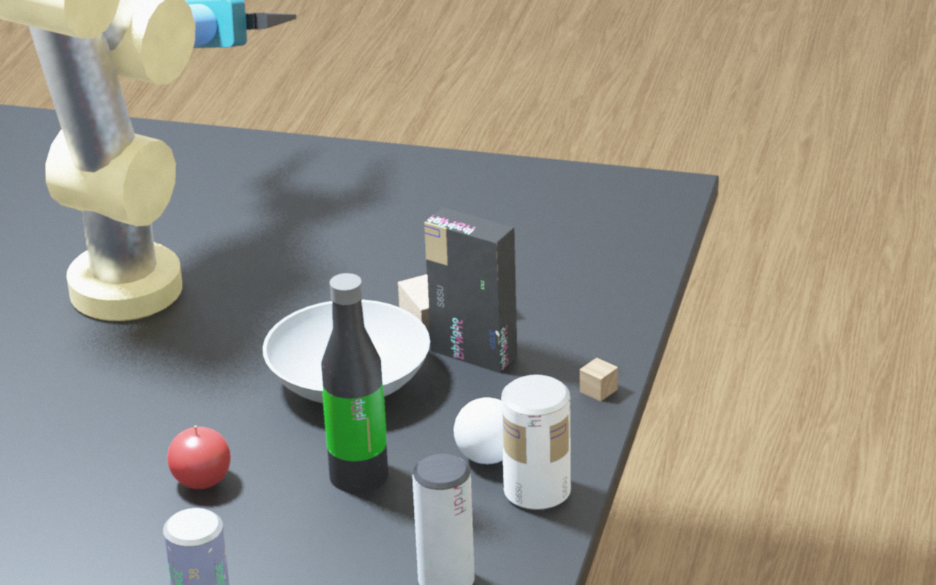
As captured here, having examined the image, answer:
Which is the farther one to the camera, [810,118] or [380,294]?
[810,118]

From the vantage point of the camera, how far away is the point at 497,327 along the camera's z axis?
2.450 metres

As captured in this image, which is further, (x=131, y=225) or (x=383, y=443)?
(x=131, y=225)

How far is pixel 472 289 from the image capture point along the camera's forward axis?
2.443 meters

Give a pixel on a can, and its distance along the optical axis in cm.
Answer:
[536,442], 222.5 cm

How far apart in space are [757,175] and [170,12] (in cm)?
200.0

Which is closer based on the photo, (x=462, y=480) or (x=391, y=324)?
(x=462, y=480)

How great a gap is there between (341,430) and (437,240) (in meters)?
0.271

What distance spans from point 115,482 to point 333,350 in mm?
284

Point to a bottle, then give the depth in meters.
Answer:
[353, 395], 2.244 meters

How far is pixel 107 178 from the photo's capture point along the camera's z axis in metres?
2.503

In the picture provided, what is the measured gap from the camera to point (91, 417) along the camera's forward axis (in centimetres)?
243.3

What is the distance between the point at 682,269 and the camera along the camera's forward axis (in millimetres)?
2649

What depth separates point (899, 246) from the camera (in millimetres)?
4043

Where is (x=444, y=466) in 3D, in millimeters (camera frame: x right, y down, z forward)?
(-21, 160, 2116)

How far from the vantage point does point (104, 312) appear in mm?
2584

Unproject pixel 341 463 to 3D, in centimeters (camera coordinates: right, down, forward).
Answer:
(-12.6, 17.1, 229.2)

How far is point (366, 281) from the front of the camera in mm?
2647

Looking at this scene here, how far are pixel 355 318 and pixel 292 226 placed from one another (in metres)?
0.562
